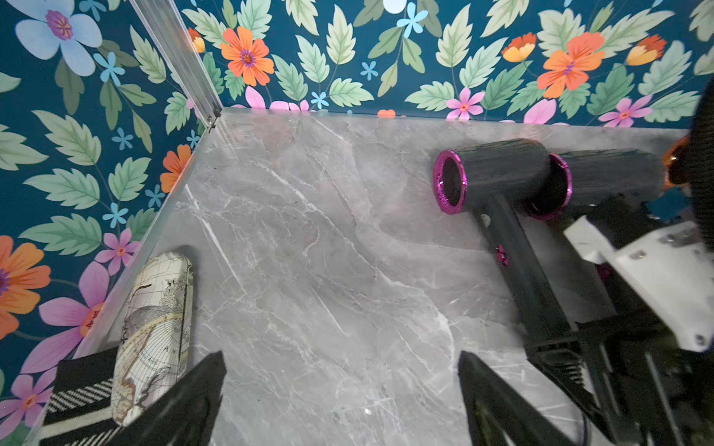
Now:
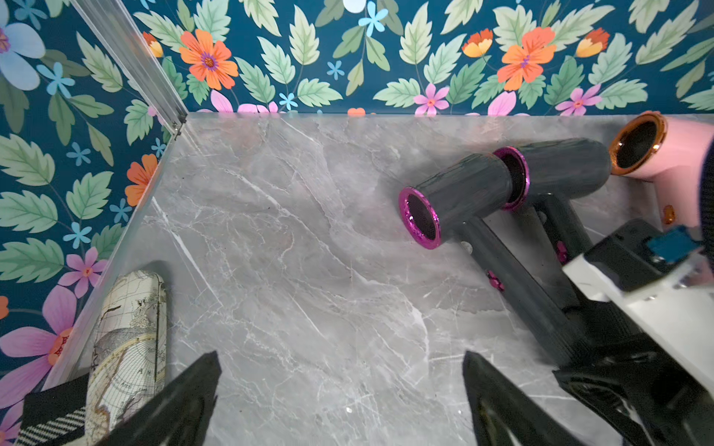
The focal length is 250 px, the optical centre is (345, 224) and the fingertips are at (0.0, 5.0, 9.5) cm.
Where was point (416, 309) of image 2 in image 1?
[443, 315]
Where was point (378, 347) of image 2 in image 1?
[401, 350]
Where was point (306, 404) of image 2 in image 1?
[324, 401]
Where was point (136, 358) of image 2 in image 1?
[163, 336]
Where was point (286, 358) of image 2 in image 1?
[306, 351]
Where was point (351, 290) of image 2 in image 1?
[375, 289]
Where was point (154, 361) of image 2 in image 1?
[179, 341]
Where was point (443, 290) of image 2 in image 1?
[472, 298]
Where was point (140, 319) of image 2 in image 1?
[169, 299]
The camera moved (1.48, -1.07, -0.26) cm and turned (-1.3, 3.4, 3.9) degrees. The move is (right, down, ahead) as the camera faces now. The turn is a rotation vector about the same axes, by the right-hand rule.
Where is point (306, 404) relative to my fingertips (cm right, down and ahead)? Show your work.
Same point in image 1: (324, 401)
Lens distortion: small
Corrected for the turn = (324, 401) rotated by (1.3, -3.4, -3.9) degrees = (321, 395)
Disparity in x = 321 - 306 = 15 px
Pixels from centre = 321 - 345 = -24 px
Depth = (focal length * move right - pixels from centre * move ahead) / disparity = (250 * 1.48 - (-24) * (-0.26)) / 15 = (370 - 6.24) / 15 = 363.76 / 15 = 24.3 cm
Right of the camera: about -3.8 cm
Down from the camera: about 16.5 cm
Offset = (right, down, depth) - fingertips = (-3.8, 16.5, 24.3) - (0.0, 5.0, 9.5) = (-3.8, 11.5, 14.8) cm
Is that point where the fingertips would close? no
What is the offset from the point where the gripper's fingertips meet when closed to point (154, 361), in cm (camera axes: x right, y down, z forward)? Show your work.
Same point in image 1: (179, 341)
Lens distortion: small
Corrected for the turn = (179, 341) rotated by (1.3, -3.4, -3.9) degrees = (167, 351)
Disparity in x = 167 - 154 = 13 px
Pixels from centre = 167 - 345 = -178 px
Depth = (focal length * move right - pixels from centre * move ahead) / disparity = (250 * 1.48 - (-178) * (-0.26)) / 13 = (370 - 46.28) / 13 = 323.72 / 13 = 24.9 cm
Right of the camera: about -19.0 cm
Down from the camera: about 12.8 cm
Offset = (right, down, depth) - fingertips = (-19.0, 12.8, 24.9) - (0.0, 5.0, 9.5) = (-19.0, 7.8, 15.4) cm
Is that point where the fingertips would close? no
